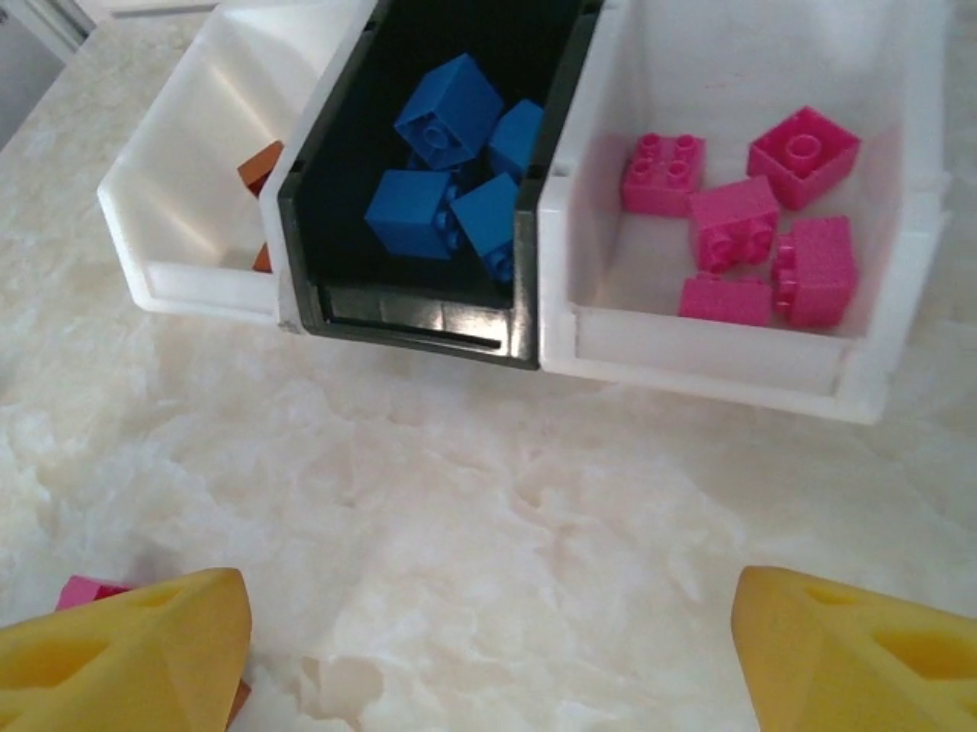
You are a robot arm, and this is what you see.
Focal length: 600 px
Operator: Looking at the blue lego @ 452,110, how wide is it? Round it.
Robot: 2 inches
Operator: From the camera, how far is the black container? Round it.
Robot: 11 inches
